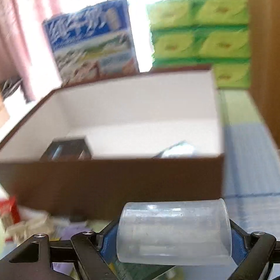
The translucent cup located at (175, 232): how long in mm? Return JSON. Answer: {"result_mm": 62}
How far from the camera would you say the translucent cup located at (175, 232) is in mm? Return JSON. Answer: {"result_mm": 115}
